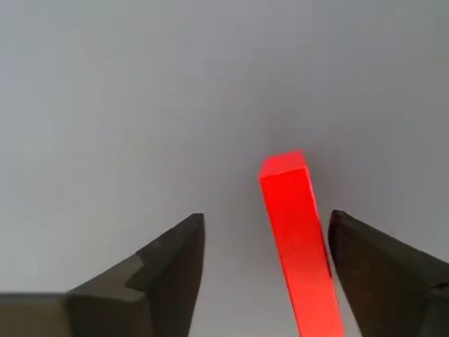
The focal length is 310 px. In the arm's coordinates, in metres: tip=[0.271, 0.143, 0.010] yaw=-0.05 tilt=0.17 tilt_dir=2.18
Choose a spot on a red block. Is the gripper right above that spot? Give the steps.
Red block: pixel (298, 242)
Where the gripper would land: (266, 227)
Gap right in the picture ~ 0.011 m
Gap up in the picture ~ 0.000 m
Picture right, in the arm's axes = (cos(yaw), sin(yaw)) = (cos(-0.05), sin(-0.05)) = (0.999, -0.050)
Picture up, in the arm's axes = (-sin(yaw), cos(yaw)) = (0.050, 0.999)
Move = gap right * picture right + gap up * picture up = 0.011 * (0.999, -0.050) + 0.000 * (0.050, 0.999) = (0.011, -0.001) m
Goal = tip + move = (0.271, 0.143) + (0.011, -0.001) = (0.282, 0.142) m
Length of the move = sqrt(0.011**2 + (-0.001)**2) = 0.011 m
Lined up (within 0.02 m)? 0.011 < 0.02, so yes
